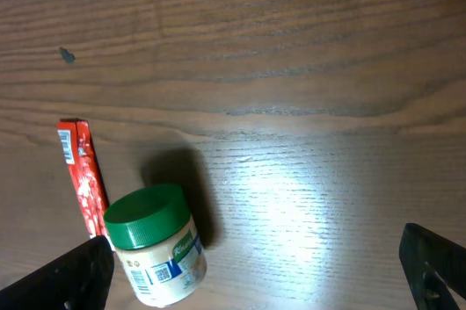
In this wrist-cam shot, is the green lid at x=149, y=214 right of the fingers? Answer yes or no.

No

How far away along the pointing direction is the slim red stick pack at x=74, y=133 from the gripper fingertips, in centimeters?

About 17.6 centimetres

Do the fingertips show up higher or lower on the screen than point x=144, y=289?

Higher

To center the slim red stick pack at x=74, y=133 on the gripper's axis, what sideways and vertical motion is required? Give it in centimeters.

16.5 centimetres left, then 2.5 centimetres down

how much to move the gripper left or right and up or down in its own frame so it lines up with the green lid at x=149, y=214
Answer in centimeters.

7.4 centimetres left, then 6.0 centimetres down

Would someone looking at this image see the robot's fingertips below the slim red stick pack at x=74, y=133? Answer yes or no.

Yes

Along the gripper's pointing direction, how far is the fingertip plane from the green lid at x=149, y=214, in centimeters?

About 10.0 centimetres

